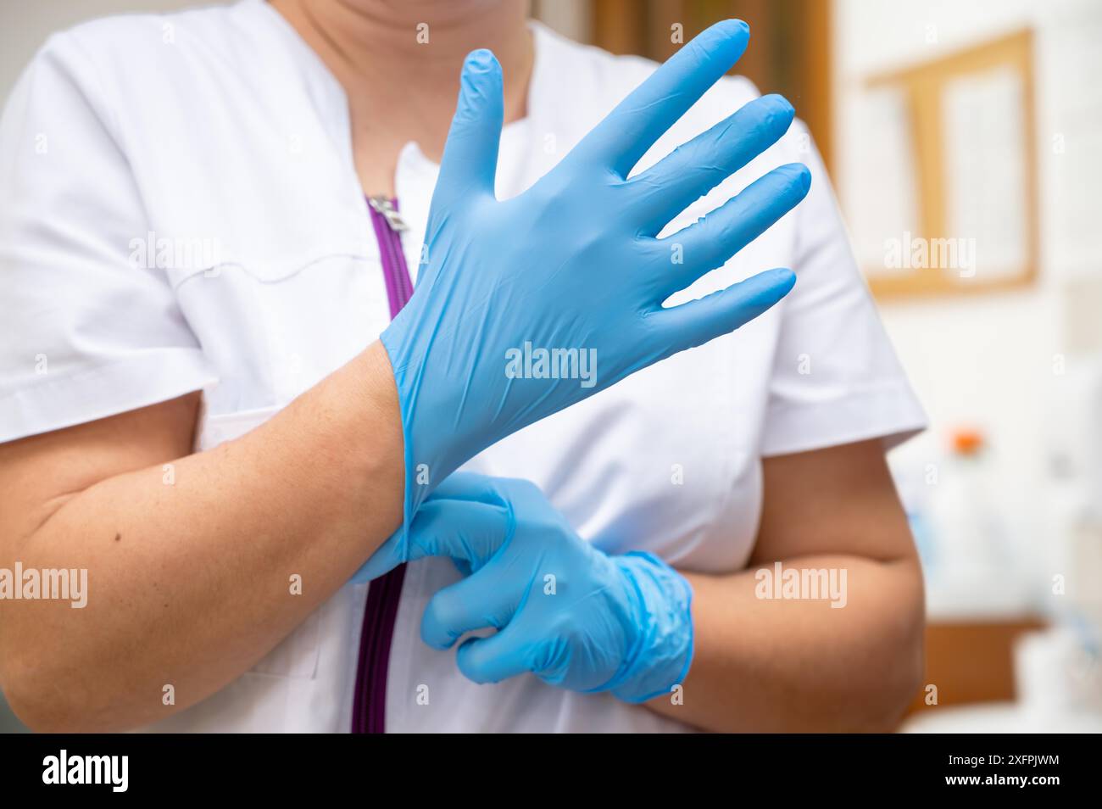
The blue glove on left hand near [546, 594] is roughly 7.7 cm across.
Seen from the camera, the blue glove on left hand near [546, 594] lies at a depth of 69.8 cm.
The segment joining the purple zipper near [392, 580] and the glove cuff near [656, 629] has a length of 12.7 cm.
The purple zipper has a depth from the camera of 70.8 cm.
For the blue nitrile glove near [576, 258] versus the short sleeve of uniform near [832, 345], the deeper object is the short sleeve of uniform.
